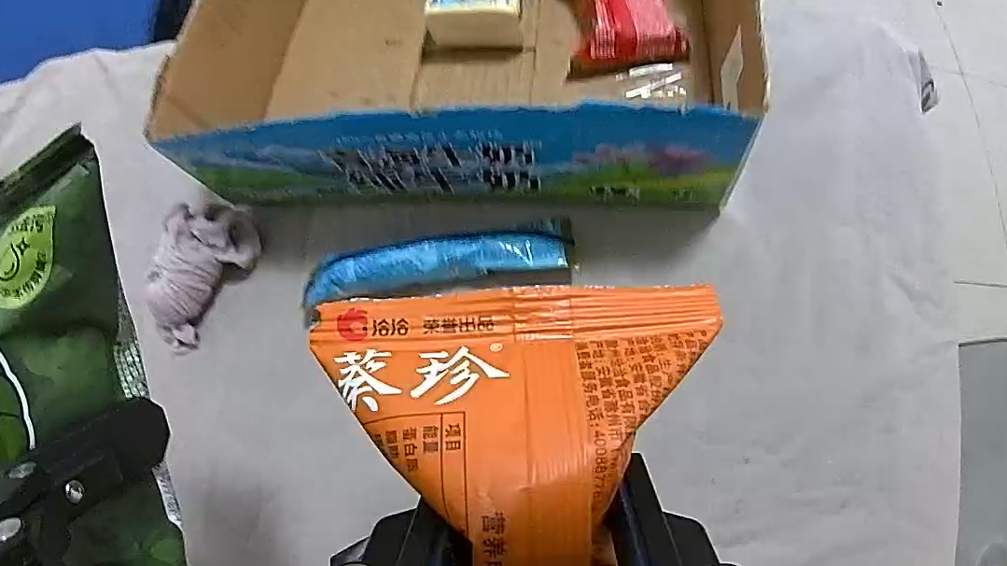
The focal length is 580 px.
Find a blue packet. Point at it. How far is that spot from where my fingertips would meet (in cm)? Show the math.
Where the fingertips would meet: pixel (541, 481), depth ≈ 12.9 cm
Blue packet: pixel (440, 262), depth ≈ 33.2 cm
Ahead = object depth - fingertip depth = 33.2 - 12.9 = 20.3 cm
Right of the fingertips ≈ -5.7 cm
Down from the fingertips ≈ -7.1 cm
Straight-line distance = √(ahead² + right² + down²) = √(20.3² + (-5.7)² + (-7.1)²) = 22.2 cm
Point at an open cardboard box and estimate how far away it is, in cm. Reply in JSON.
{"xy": [447, 153], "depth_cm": 29.4}
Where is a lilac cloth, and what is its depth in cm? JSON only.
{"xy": [197, 267], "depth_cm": 35.0}
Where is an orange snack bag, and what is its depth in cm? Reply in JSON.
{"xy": [513, 396], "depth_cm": 9.4}
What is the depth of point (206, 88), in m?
0.326
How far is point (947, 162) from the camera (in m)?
1.084
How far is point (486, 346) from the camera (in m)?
0.098
